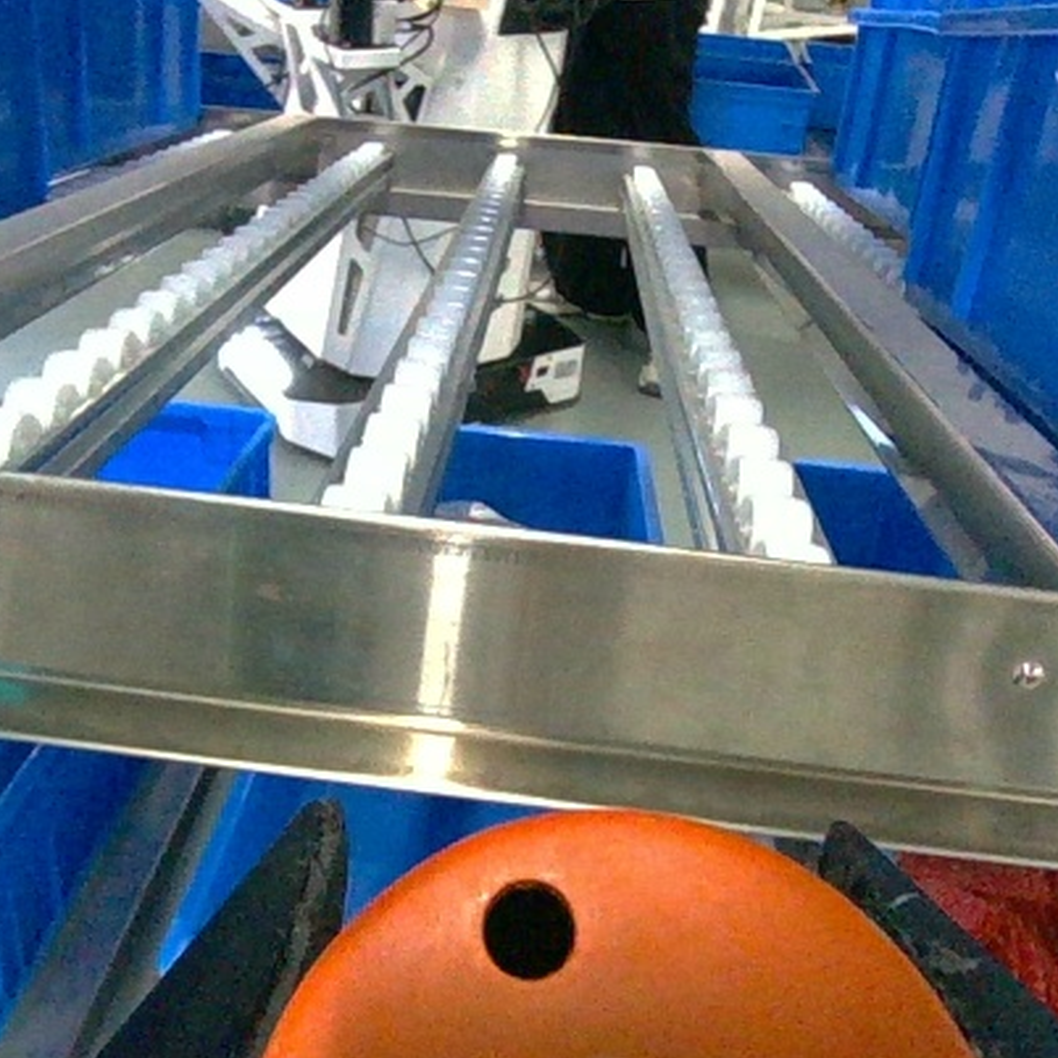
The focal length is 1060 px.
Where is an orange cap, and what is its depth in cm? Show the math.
Location: (588, 980)
Endpoints: (303, 981), (925, 981)
Size in pixels = 925 - 303 = 622 px
Real size ≈ 3.9 cm
Distance = focal length × real size / size in pixels = 1060 × 3.9 / 622 = 6.6 cm
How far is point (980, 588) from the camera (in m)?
0.290
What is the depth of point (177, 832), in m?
0.940
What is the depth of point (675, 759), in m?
0.324
